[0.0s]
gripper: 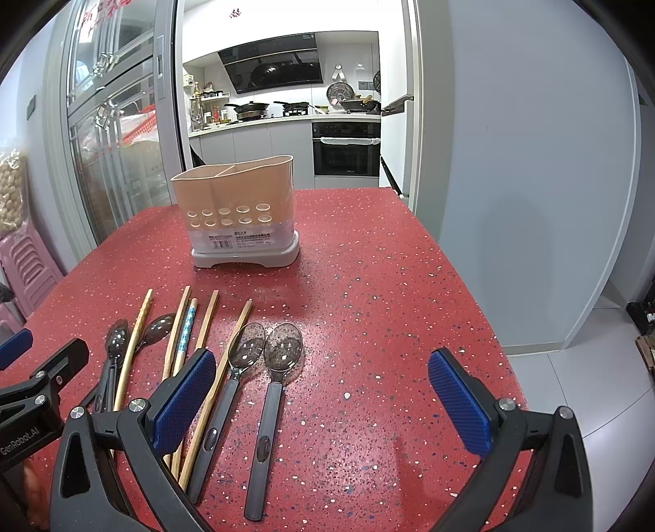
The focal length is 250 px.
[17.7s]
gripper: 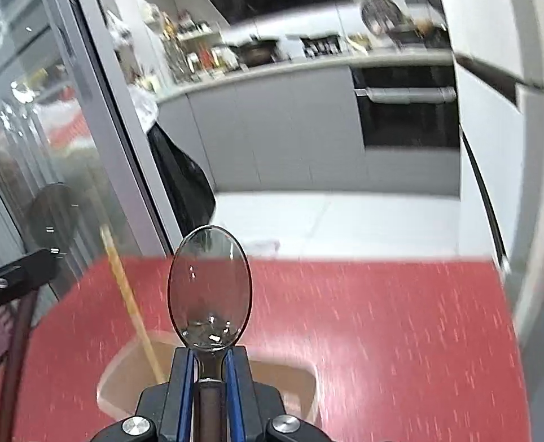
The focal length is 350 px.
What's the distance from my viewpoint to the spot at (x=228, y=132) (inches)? 83.7
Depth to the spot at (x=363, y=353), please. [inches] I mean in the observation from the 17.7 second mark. 14.2
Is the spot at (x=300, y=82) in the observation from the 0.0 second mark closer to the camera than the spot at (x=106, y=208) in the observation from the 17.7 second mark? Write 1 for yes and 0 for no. 0
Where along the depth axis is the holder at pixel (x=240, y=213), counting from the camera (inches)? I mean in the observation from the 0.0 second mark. 11.0
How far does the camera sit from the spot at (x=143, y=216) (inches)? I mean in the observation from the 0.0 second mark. 23.4
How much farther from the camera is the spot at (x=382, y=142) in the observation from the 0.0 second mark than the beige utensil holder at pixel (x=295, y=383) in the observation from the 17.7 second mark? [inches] 39.6
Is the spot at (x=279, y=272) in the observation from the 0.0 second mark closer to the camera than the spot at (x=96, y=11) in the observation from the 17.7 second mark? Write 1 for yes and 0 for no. 1
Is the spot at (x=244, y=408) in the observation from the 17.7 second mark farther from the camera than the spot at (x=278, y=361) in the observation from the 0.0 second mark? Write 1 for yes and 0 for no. 0
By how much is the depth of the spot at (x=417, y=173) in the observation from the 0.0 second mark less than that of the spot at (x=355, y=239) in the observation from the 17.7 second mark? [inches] 44.4
